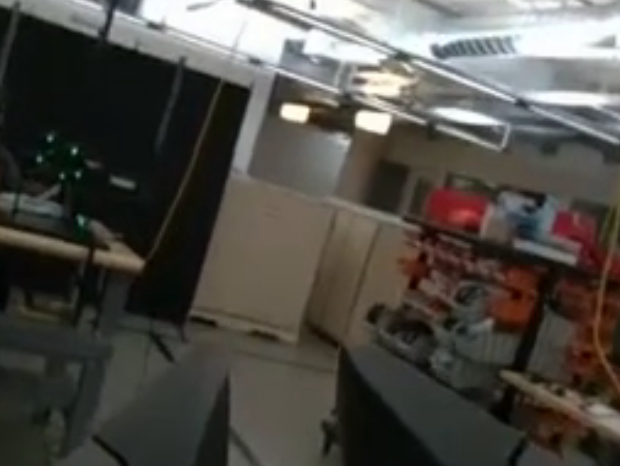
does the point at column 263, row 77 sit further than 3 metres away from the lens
Yes
